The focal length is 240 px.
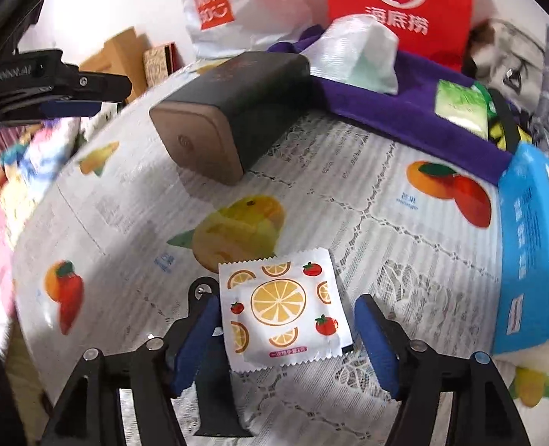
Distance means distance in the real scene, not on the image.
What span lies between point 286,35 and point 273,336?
41.6cm

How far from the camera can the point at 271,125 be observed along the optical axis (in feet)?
0.566

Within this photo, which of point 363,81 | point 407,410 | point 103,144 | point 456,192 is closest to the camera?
point 407,410

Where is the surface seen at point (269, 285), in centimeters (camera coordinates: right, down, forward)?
(-0.3, 3.4, 12.8)

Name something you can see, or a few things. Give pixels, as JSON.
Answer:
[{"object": "cloth", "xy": [409, 101]}]

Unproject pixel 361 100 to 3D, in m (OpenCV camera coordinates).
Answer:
(0.073, -0.106, 0.175)

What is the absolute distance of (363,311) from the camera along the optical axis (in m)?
0.097

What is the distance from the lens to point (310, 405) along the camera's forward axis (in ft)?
0.295

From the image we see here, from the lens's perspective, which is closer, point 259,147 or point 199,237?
point 199,237

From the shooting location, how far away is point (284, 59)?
16.7 cm

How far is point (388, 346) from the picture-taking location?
68mm

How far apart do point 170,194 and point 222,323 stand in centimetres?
11.4

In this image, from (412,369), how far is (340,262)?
0.259 feet

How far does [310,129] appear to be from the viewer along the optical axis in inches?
7.93

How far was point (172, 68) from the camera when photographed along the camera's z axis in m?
0.628

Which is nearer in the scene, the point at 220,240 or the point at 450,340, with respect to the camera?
the point at 450,340

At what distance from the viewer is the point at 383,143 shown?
0.599 ft

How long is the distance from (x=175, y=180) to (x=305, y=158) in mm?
109
